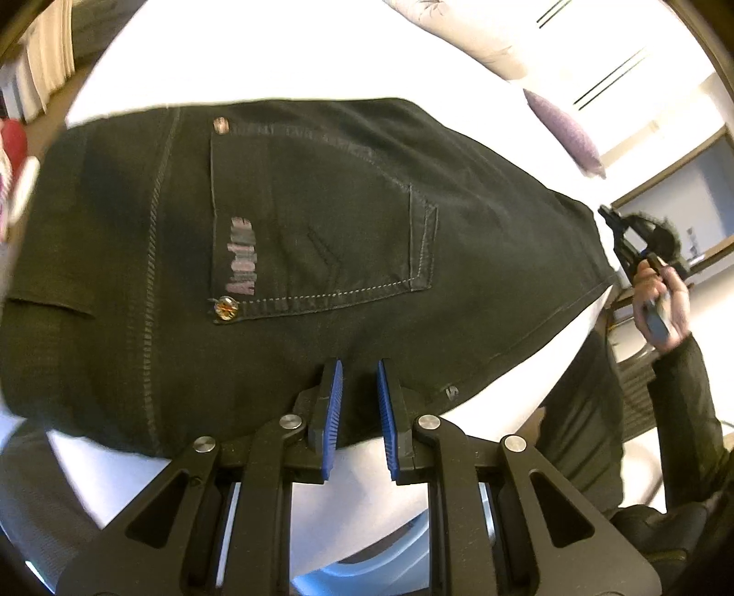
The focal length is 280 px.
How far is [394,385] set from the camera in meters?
0.101

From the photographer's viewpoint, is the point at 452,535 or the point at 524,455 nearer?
the point at 452,535

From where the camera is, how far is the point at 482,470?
6.5cm

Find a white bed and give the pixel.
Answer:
[275,59]

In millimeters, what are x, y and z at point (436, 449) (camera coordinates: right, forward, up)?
(22, 70, -42)

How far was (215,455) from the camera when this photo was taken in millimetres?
63

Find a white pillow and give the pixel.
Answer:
(459, 36)

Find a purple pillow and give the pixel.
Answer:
(567,131)

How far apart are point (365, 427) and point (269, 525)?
3.22 inches

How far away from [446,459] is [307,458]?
0.038 meters

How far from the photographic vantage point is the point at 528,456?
6.0 centimetres

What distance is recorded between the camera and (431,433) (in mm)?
74

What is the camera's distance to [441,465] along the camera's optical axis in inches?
2.43

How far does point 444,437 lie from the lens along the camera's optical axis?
73 millimetres

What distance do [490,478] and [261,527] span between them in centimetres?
6.3

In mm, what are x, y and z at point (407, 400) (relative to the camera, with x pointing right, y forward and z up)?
(16, 94, -35)

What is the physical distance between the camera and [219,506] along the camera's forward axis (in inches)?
2.13
